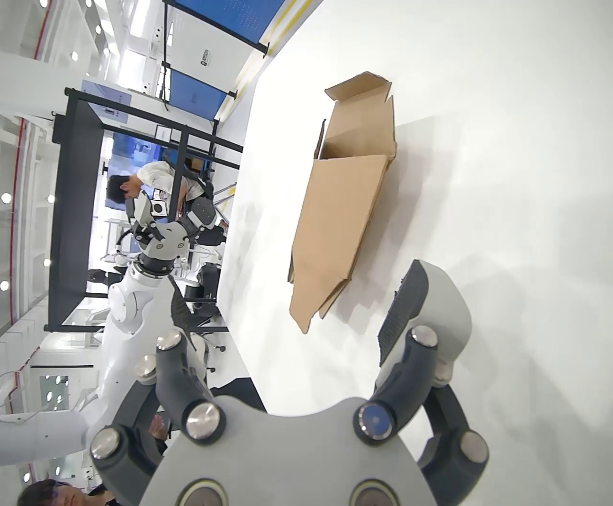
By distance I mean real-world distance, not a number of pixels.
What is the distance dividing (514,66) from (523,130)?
0.128 feet

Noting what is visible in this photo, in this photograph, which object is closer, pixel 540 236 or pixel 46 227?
pixel 540 236

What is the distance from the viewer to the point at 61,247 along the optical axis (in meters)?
0.75

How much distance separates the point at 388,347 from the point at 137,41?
5815mm

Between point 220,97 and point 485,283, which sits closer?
point 485,283

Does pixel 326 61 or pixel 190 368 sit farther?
pixel 326 61

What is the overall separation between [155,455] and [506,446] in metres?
0.14

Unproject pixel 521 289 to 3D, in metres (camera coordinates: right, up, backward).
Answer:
(0.105, -0.018, -0.098)

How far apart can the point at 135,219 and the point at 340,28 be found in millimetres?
387

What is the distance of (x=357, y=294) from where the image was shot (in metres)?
0.19

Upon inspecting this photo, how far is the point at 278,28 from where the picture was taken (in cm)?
215.3

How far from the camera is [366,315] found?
0.587ft

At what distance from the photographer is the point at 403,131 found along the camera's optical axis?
16.8 cm

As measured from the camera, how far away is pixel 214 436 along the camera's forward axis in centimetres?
5.1

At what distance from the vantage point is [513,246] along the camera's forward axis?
103 millimetres

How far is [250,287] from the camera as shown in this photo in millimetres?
420

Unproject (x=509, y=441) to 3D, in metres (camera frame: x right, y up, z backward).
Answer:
(0.097, -0.084, -0.092)
